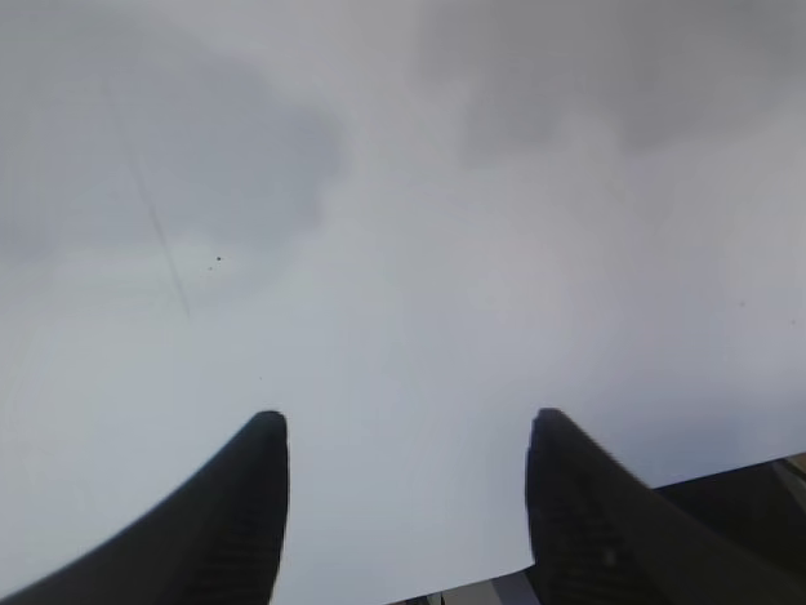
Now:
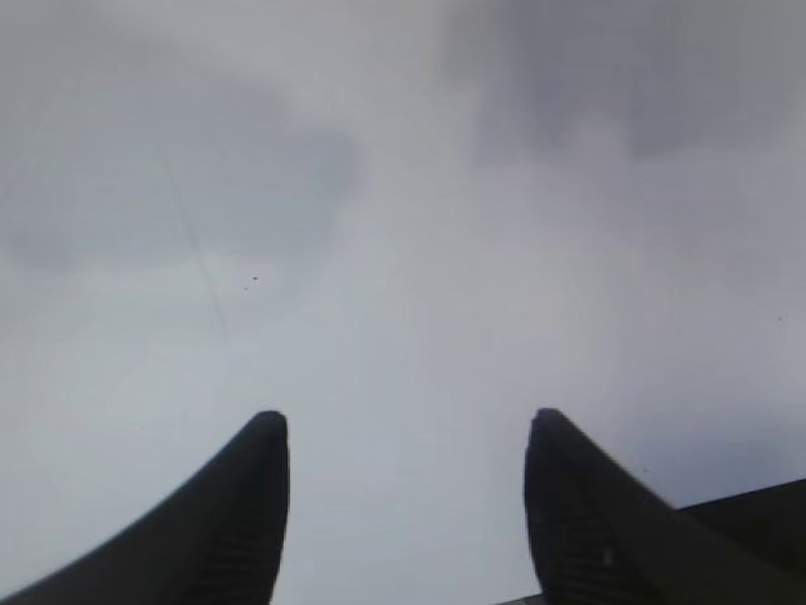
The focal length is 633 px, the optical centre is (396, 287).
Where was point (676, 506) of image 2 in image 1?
[647, 488]
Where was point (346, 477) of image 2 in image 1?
[316, 464]
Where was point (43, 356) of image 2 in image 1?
out of view
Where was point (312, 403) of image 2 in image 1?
[281, 389]
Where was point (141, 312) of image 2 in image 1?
[101, 296]
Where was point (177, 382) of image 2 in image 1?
[140, 368]
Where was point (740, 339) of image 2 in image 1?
[711, 322]
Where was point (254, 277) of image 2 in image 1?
[220, 260]
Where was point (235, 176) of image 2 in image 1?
[198, 154]
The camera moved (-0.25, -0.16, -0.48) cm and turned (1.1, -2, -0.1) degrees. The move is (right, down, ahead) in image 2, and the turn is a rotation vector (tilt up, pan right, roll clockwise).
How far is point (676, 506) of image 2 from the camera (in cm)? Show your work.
In image 1: (647, 488)
Lens distortion: small
Corrected for the turn = (647, 488) rotated by (-1.1, 2, 0.1) degrees = (674, 505)
Shift in x = 674 − 676 = -2 px, too small to triangulate
Depth by eye ≈ 27.1 cm
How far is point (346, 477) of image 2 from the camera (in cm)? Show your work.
In image 1: (316, 464)
Lens distortion: small
Corrected for the turn = (316, 464) rotated by (-1.1, 2, 0.1) degrees = (338, 476)
Shift in x = 338 − 346 = -8 px, too small to triangulate
Depth by eye ≈ 25.8 cm
